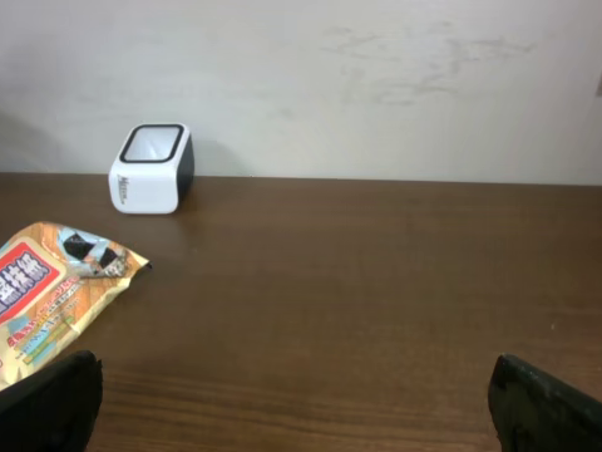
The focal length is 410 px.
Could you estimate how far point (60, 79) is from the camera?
594mm

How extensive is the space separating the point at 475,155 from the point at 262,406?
476 millimetres

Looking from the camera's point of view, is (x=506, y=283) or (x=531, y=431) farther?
(x=506, y=283)

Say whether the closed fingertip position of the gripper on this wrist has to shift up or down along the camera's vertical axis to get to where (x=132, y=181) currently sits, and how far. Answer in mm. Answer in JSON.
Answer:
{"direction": "up", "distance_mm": 91}

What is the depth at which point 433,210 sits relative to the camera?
532mm

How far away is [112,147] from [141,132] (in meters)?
0.112

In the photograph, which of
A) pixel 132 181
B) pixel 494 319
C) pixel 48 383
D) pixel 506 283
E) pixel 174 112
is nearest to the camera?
pixel 48 383

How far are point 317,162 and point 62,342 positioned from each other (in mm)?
415

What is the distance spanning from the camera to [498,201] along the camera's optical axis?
1.811 ft

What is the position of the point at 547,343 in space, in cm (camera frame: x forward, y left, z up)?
(32.8, -19.8, -9.4)

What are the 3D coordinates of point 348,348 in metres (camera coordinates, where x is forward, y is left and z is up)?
(0.325, -0.038, -0.097)

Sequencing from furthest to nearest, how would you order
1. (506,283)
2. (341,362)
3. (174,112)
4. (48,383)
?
(174,112) → (506,283) → (341,362) → (48,383)

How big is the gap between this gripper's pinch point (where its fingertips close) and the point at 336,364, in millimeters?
230

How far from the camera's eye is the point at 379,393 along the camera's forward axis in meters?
0.288

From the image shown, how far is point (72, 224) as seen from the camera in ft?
1.693

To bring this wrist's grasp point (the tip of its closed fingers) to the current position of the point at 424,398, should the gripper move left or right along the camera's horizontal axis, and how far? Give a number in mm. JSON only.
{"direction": "right", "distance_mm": 88}

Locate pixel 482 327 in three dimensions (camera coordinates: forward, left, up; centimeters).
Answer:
(34.5, -15.3, -8.5)

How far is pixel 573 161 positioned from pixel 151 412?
2.032 ft

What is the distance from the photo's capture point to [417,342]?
0.331 m

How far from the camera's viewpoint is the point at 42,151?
658mm

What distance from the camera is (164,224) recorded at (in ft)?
1.682

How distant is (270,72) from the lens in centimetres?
56.1

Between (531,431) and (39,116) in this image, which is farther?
(39,116)

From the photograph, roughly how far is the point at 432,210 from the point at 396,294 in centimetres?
18.9

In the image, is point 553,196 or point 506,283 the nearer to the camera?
point 506,283

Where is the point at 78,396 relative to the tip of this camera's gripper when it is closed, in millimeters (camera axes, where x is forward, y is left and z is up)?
(-10, 45, -1)

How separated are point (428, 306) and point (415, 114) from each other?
0.307m
